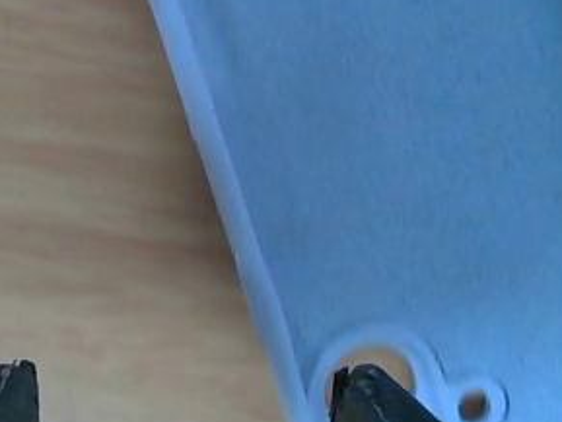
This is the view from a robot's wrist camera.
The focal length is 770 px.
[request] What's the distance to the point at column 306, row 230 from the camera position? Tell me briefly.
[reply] Somewhere near 5.3 inches.
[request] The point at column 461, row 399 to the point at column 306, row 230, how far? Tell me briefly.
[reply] Looks like 1.7 inches.
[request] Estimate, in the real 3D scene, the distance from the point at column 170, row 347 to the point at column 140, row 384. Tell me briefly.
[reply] It's about 0.3 inches.
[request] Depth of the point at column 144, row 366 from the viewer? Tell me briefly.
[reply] Close to 5.2 inches.
